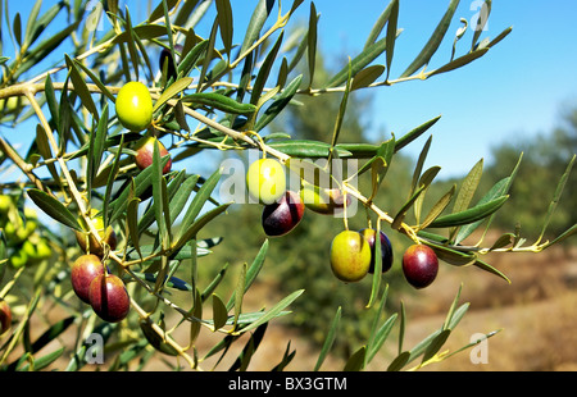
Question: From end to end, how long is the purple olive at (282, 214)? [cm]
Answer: close to 2.2 cm

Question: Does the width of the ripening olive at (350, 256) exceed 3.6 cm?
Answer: no

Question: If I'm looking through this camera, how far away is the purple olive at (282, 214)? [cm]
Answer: Depth: 34.1 cm.

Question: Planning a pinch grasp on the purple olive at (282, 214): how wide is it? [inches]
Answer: 0.6 in

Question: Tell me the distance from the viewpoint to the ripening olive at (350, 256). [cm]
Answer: Close to 33.8 cm.

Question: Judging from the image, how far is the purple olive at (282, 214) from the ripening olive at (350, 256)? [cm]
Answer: ~3.6 cm

